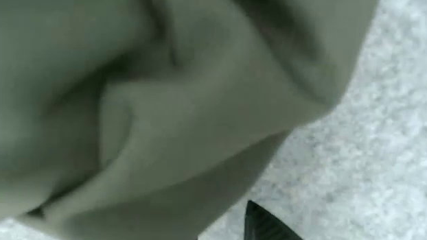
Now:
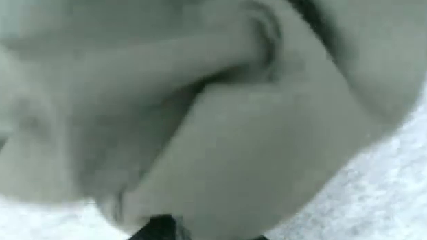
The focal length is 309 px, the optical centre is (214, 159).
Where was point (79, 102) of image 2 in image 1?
out of view
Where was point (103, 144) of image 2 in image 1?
out of view
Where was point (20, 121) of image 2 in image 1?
out of view
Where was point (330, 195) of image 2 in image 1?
[296, 161]
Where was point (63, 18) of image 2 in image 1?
out of view
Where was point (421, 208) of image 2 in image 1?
[406, 167]
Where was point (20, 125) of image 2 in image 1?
out of view
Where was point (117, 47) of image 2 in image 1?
out of view
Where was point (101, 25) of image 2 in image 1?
out of view
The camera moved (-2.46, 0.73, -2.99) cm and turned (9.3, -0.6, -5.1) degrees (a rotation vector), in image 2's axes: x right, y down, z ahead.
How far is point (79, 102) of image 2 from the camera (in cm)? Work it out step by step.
Same point in image 1: out of view, so can't triangulate
Depth ≈ 11.8 cm
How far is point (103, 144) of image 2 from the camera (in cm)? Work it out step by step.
Same point in image 1: out of view, so can't triangulate
Depth ≈ 12.9 cm
